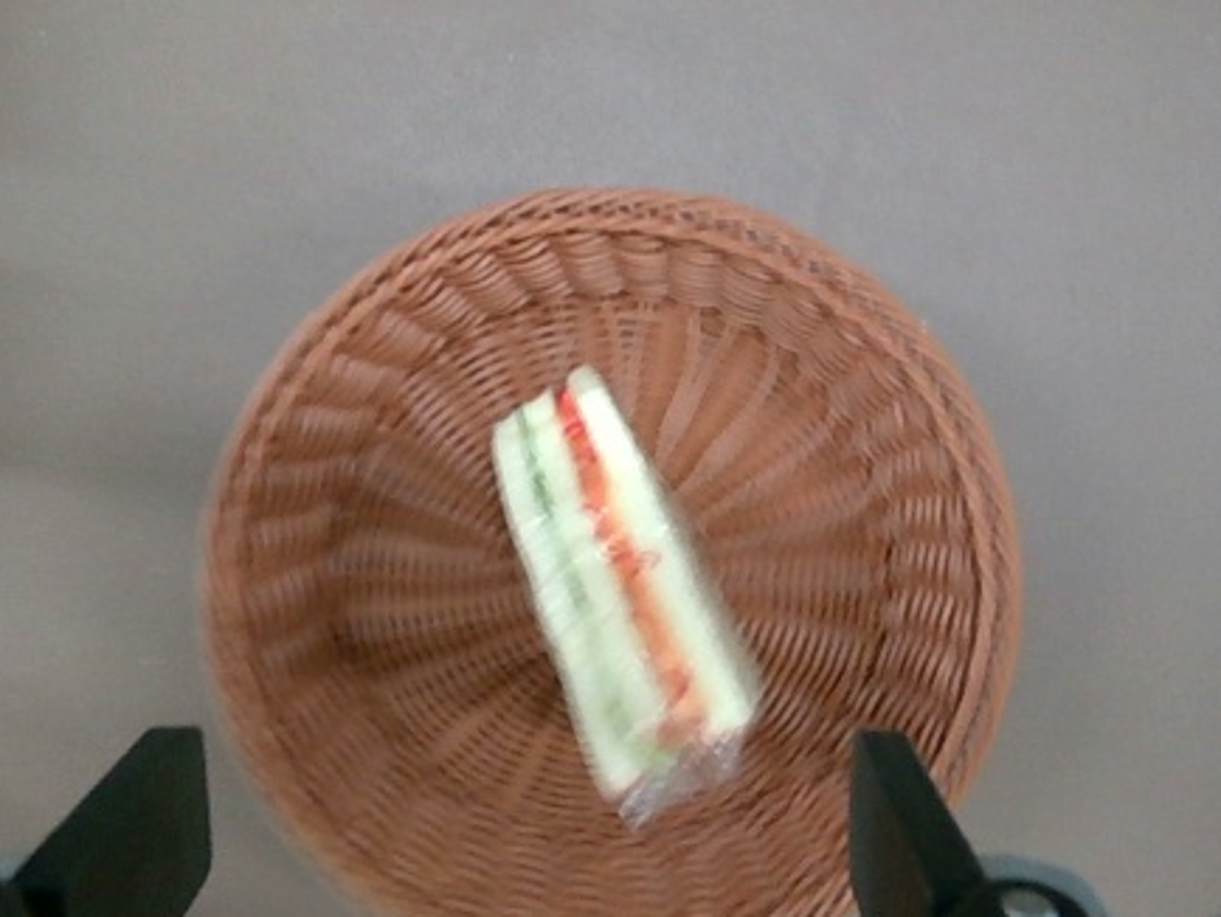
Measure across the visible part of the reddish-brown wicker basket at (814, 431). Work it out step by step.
True size ≈ 28.9 cm
Edge pixels: (332, 871), (884, 293)
Size in pixels = √((884 − 332)² + (871 − 293)²) = 799 px
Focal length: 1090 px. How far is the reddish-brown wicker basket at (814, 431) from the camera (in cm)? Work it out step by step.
Depth = focal length × true size / size in pixels = 1090 × 28.9 / 799 = 39.4 cm
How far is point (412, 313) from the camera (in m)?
0.398
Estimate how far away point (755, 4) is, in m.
0.429
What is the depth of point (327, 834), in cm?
40.1
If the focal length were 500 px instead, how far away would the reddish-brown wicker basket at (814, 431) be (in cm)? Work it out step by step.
Depth = focal length × true size / size in pixels = 500 × 28.9 / 799 = 18.1 cm
